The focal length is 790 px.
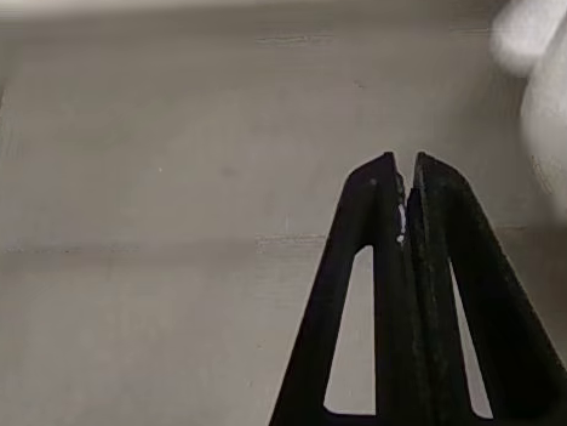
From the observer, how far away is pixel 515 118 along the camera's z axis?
0.791 metres

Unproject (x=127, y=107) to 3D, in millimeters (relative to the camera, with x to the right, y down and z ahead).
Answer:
(-166, -113, 860)

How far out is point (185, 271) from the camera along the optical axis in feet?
2.557

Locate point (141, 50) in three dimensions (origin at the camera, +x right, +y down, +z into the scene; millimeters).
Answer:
(-156, -179, 882)

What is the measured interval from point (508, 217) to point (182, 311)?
0.324 metres

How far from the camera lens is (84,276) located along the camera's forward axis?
0.791 metres

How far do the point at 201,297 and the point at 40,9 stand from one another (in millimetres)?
347

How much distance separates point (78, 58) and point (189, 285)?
29.9 cm

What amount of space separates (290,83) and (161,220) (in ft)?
0.648

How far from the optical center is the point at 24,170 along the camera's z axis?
846 millimetres

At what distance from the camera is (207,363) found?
742 mm

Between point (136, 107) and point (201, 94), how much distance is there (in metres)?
0.071

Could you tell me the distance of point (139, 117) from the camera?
2.800 ft

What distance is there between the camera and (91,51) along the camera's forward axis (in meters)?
0.887

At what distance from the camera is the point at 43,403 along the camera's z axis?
747mm

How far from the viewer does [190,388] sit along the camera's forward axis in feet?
2.411

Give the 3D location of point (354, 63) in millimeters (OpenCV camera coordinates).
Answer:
(75, -159, 840)

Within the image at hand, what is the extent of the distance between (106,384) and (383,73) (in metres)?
0.414
